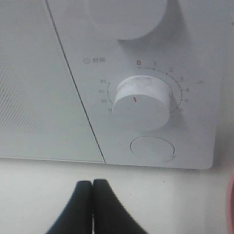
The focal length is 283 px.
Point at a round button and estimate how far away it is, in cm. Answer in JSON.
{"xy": [152, 149], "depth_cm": 23.4}
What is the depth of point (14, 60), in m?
0.193
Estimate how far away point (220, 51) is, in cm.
15.3
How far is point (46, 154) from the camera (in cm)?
28.1
